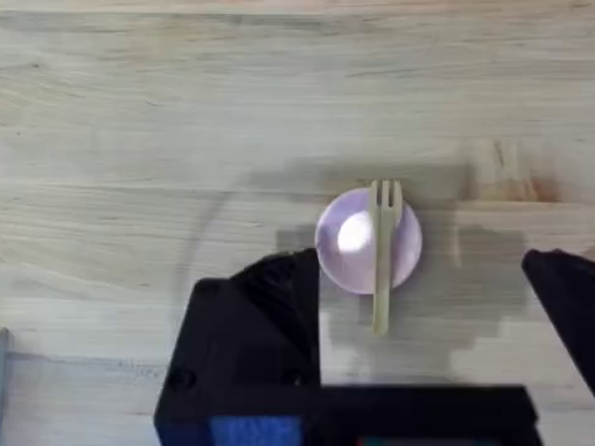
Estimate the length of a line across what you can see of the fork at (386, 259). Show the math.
True size ≈ 11.6 cm
Edge pixels: (386, 180), (386, 333)
Size in pixels = 333 - 180 = 153 px
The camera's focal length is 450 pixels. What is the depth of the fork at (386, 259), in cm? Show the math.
Distance = focal length × true size / size in pixels = 450 × 11.6 / 153 = 34.1 cm
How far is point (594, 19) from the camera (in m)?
0.335
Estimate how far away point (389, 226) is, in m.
0.330
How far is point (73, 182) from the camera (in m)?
0.362
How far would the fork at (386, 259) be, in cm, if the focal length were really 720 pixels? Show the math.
Distance = focal length × true size / size in pixels = 720 × 11.6 / 153 = 54.6 cm
